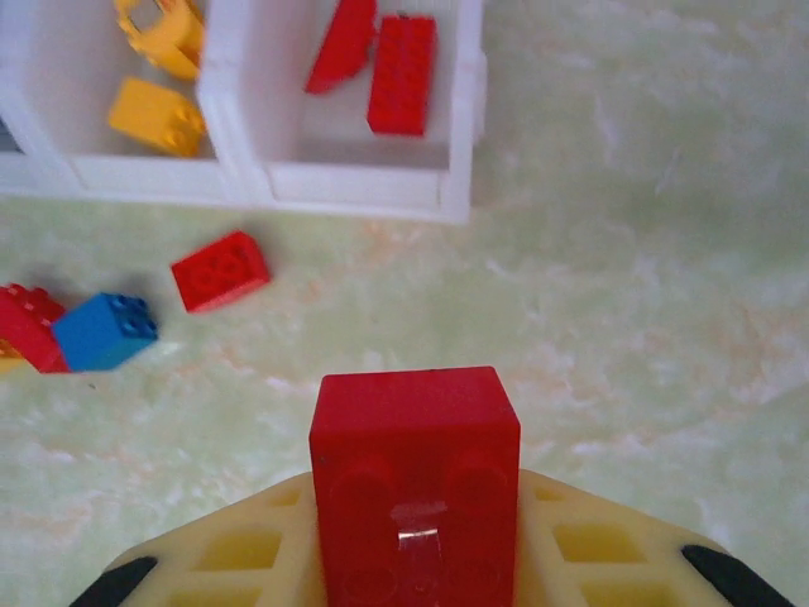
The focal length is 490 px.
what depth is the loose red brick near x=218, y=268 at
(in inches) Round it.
11 in
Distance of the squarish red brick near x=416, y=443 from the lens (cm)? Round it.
7 cm
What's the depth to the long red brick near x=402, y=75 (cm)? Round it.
27 cm
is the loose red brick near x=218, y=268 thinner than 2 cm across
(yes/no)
No
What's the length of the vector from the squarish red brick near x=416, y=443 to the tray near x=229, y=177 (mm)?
233 mm
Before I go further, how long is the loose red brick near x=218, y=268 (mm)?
52 mm
